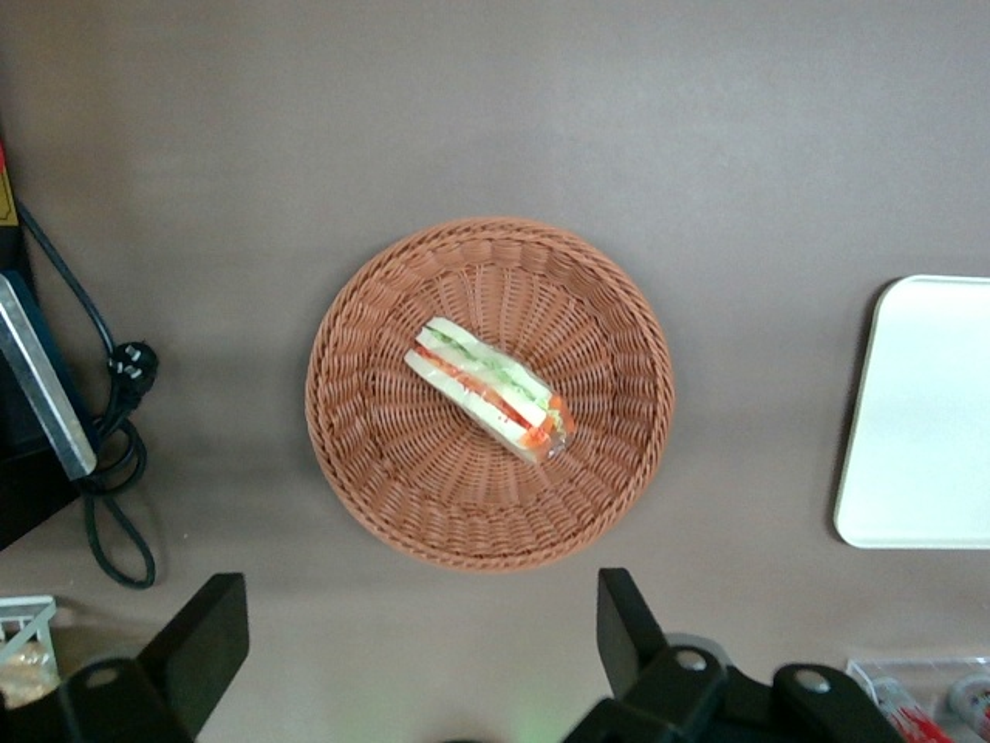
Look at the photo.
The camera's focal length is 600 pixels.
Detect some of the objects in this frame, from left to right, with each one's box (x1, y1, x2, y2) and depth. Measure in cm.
black power cord: [15, 201, 158, 590], 48.0 cm
brown wicker basket: [306, 218, 674, 571], 52.8 cm
wrapped sandwich: [405, 317, 575, 463], 41.5 cm
white tray: [835, 276, 990, 548], 57.7 cm
clear plastic container: [846, 655, 990, 743], 63.5 cm

